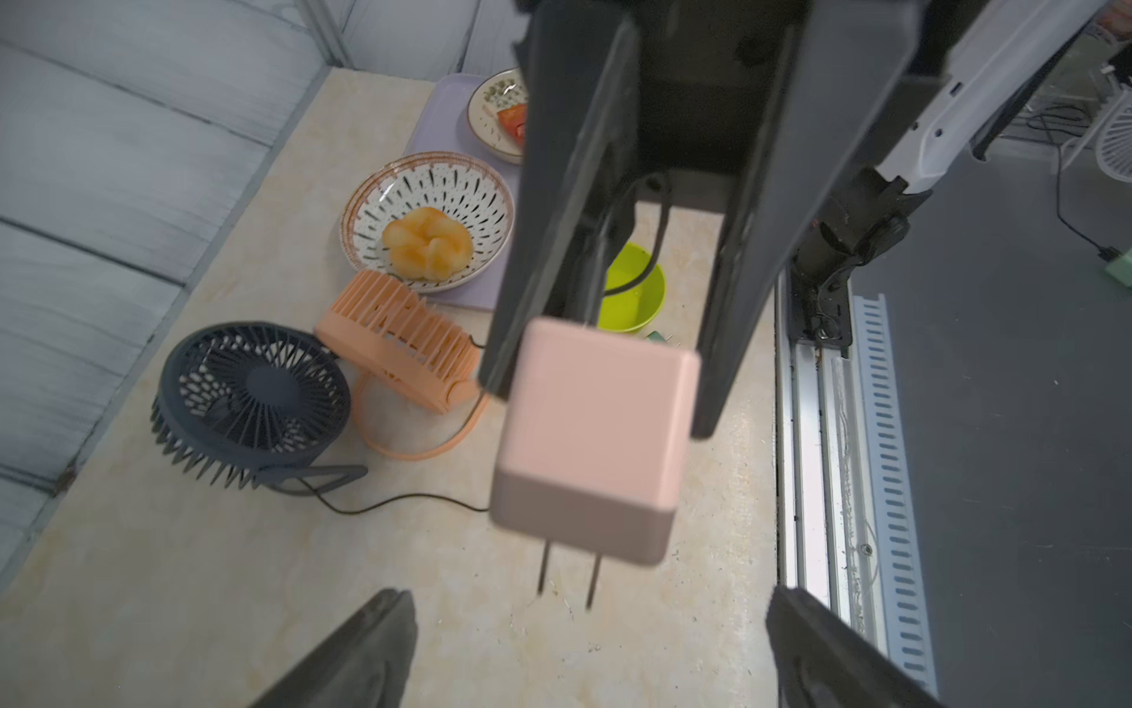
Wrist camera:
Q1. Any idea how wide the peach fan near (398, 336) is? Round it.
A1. Maybe 17 centimetres.

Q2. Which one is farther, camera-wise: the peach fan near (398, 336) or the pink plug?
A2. The peach fan is the farther one.

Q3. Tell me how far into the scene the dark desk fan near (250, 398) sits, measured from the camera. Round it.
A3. I'd estimate 32 centimetres.

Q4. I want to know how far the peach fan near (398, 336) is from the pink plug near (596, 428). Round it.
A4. Roughly 28 centimetres in a straight line.

